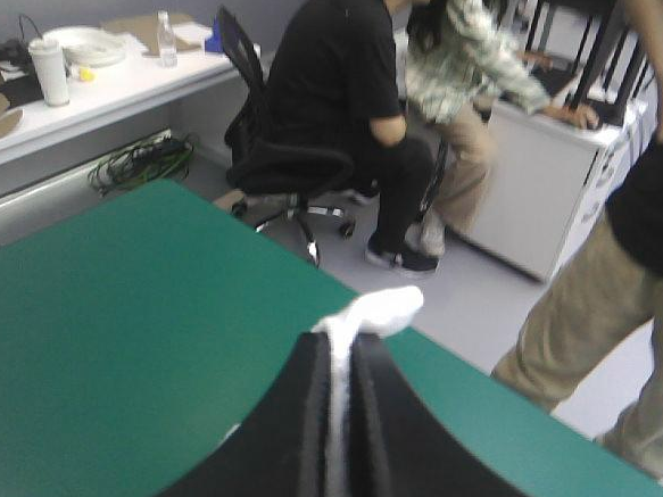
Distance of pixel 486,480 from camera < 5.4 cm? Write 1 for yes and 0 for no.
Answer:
0
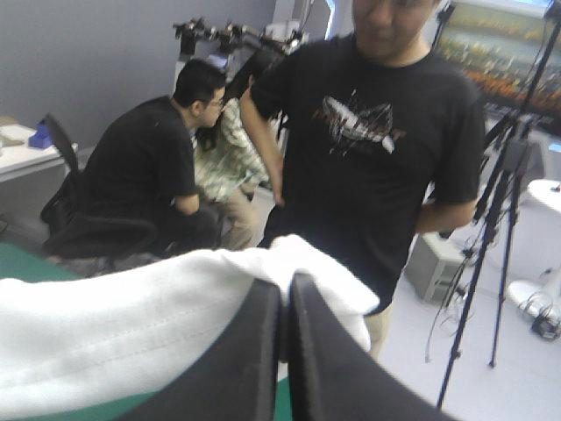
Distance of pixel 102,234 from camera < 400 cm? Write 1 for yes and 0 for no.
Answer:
1
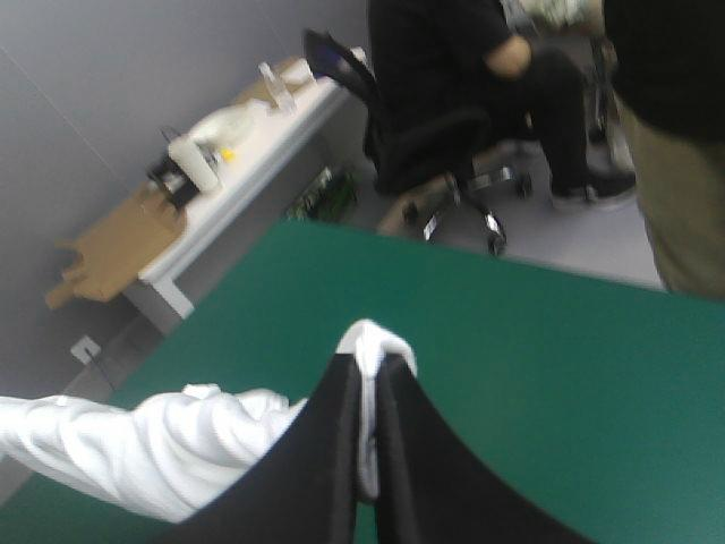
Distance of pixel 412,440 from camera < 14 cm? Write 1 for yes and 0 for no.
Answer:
1
